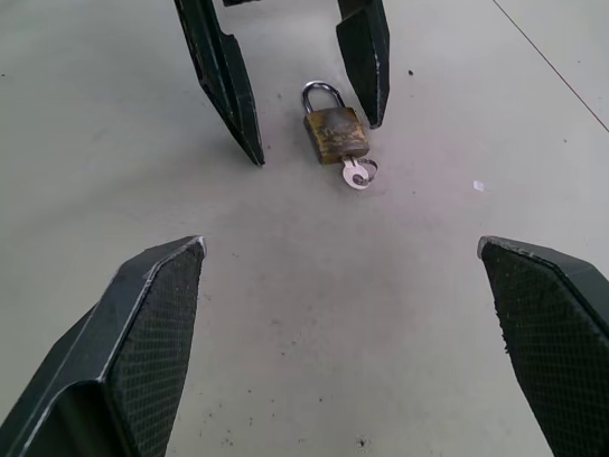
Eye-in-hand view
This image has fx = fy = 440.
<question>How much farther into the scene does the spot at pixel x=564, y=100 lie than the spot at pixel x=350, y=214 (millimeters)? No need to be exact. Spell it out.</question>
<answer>Seventy-one millimetres.</answer>
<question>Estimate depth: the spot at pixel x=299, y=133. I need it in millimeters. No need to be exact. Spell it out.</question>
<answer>Two hundred twenty-one millimetres.</answer>
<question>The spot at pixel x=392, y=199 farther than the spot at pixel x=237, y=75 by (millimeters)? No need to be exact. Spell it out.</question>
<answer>Twenty-nine millimetres.</answer>
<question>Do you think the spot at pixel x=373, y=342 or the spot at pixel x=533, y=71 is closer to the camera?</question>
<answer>The spot at pixel x=373, y=342.</answer>
